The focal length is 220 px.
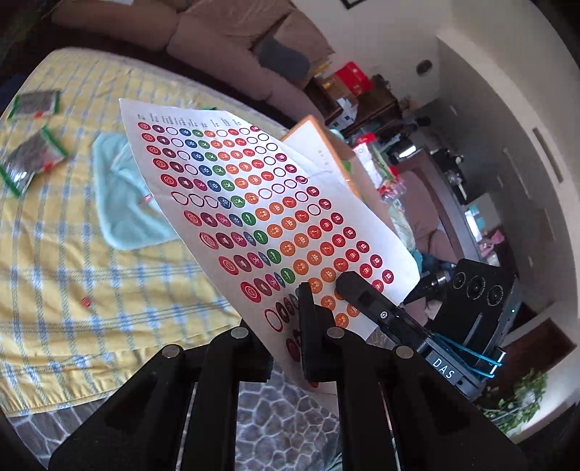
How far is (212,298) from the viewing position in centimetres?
24.7

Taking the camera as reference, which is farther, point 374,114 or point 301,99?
point 374,114

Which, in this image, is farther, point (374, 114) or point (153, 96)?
point (374, 114)

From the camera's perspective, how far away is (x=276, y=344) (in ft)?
0.298

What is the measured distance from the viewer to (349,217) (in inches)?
7.36

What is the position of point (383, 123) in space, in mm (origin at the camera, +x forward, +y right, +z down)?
(2527, 1270, -1473)

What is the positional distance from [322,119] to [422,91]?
2.632 meters

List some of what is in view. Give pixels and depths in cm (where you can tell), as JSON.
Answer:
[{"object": "table", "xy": [54, 261]}, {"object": "orange stickers", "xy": [328, 275], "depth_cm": 15.5}, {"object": "pale turquoise towel", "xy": [123, 196], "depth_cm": 20.5}]

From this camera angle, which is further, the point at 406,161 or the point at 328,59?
the point at 406,161

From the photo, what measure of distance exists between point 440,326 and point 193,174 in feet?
0.728

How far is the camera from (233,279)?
0.348 ft

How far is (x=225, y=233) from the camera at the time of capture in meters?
0.126

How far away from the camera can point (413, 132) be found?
9.962 feet

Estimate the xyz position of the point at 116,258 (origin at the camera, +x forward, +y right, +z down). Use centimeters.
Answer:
(17.8, -17.4, 2.5)

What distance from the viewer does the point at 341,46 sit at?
1584mm

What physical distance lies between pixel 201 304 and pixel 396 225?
62.54 inches

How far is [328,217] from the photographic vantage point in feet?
0.586

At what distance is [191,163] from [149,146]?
0.033 meters
